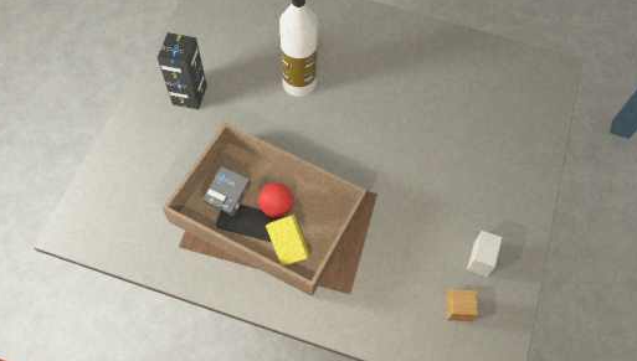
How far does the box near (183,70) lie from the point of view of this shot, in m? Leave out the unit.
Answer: 1.47
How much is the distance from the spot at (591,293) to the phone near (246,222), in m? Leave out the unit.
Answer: 1.32
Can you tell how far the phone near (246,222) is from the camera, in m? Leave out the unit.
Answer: 1.45
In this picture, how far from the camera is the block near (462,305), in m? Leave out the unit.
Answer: 1.33
